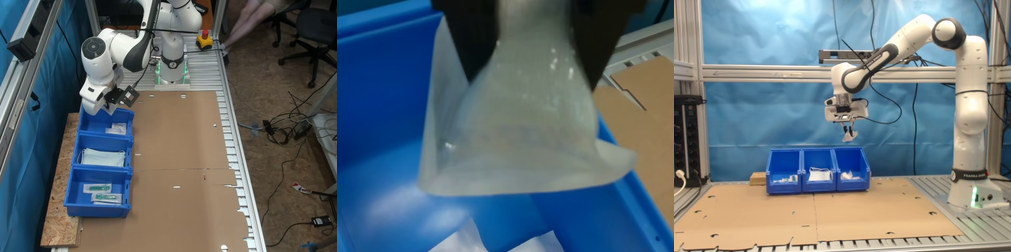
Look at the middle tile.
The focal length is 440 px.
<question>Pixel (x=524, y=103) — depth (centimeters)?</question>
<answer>10.6</answer>
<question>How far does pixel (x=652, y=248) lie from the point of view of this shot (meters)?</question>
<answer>0.220</answer>
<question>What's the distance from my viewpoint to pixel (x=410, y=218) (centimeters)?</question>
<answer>31.3</answer>
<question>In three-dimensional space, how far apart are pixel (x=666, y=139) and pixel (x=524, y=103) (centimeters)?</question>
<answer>34.7</answer>
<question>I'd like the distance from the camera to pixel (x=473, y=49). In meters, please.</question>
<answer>0.106</answer>
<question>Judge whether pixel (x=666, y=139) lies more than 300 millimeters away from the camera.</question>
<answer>yep</answer>
